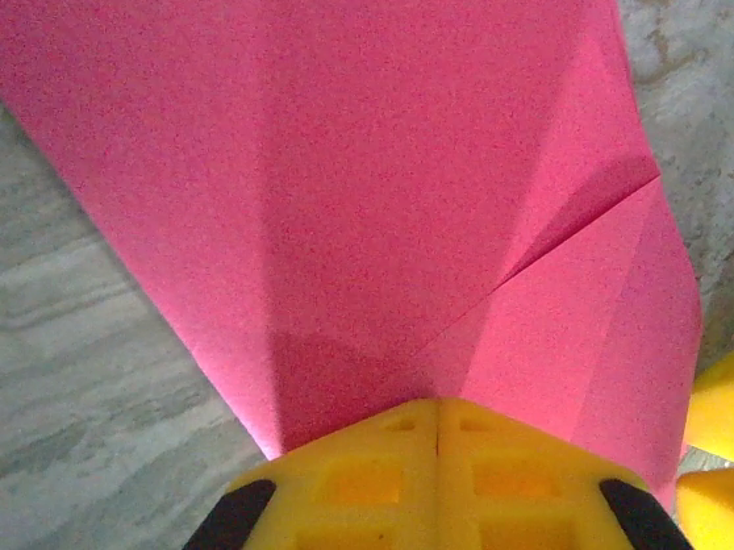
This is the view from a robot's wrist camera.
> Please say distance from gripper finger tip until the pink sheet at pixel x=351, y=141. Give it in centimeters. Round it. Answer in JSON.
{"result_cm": 5}
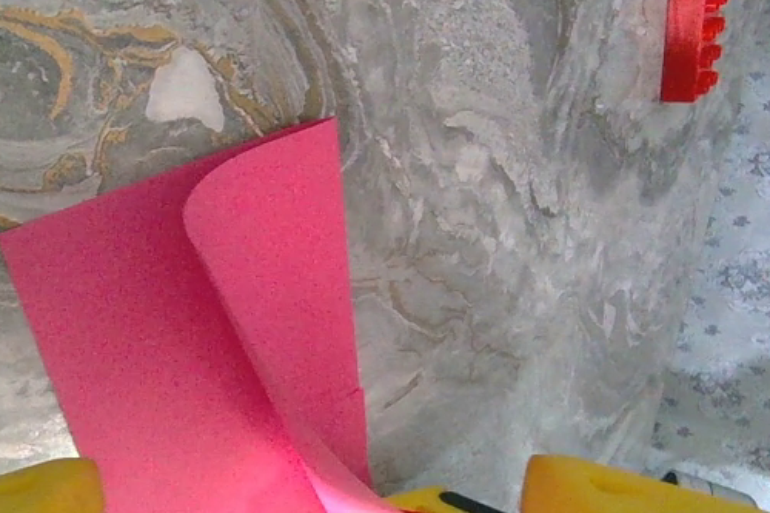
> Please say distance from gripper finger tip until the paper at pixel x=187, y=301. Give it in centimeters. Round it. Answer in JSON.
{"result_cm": 7}
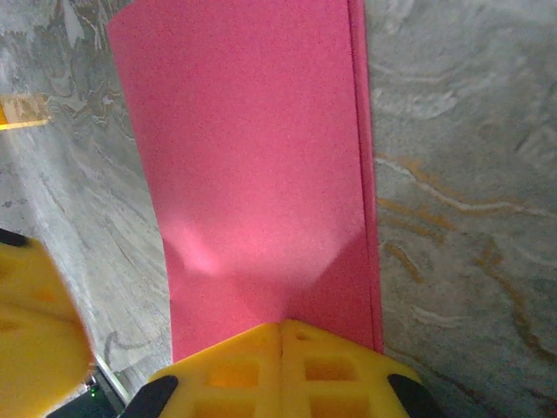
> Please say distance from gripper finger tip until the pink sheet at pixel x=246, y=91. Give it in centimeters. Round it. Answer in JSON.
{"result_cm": 6}
